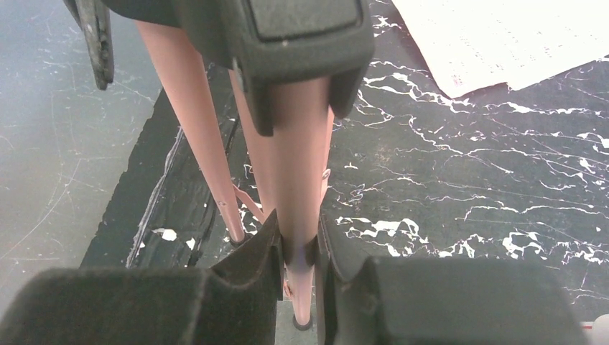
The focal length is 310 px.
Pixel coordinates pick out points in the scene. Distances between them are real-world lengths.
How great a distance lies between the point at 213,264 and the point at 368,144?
0.767ft

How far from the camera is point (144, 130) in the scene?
16.28 inches

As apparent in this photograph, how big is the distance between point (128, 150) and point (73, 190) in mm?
79

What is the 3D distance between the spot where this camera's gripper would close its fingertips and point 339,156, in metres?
0.249

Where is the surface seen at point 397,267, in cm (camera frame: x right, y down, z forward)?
(1.0, 1.0, 3.5)

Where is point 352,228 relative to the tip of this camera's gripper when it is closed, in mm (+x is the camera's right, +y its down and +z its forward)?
(55, 41, 203)

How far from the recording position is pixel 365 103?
16.63 inches

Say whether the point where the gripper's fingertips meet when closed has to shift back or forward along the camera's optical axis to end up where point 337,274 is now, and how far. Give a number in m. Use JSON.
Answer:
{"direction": "back", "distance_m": 0.078}

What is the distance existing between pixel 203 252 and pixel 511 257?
339 millimetres

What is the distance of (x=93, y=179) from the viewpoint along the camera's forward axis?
1.266 feet

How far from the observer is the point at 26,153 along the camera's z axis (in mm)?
405

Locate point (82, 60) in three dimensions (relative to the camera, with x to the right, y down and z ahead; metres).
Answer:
(-0.339, -0.175, 0.470)

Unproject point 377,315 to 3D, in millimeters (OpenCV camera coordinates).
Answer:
(8, 16, 36)

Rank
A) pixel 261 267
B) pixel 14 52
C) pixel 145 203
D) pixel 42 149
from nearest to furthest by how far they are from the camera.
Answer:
1. pixel 261 267
2. pixel 145 203
3. pixel 42 149
4. pixel 14 52

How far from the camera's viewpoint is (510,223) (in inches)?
13.77

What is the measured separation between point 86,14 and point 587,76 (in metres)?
0.578

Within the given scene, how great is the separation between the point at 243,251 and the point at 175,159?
342 millimetres

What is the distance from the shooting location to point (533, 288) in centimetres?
3.3

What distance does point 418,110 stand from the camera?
0.415m

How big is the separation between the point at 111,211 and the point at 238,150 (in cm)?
16.6

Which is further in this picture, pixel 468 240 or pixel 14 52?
pixel 14 52

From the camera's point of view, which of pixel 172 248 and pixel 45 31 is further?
pixel 45 31

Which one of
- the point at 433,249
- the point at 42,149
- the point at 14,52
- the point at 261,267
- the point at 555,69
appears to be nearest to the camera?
the point at 261,267

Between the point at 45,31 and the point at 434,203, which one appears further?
the point at 45,31

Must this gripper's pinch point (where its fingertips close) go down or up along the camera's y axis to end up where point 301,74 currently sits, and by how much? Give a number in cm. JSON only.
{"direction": "up", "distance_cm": 3.6}

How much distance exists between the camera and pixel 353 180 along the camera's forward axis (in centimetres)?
37.7

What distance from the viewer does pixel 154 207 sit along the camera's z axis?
1.214 ft
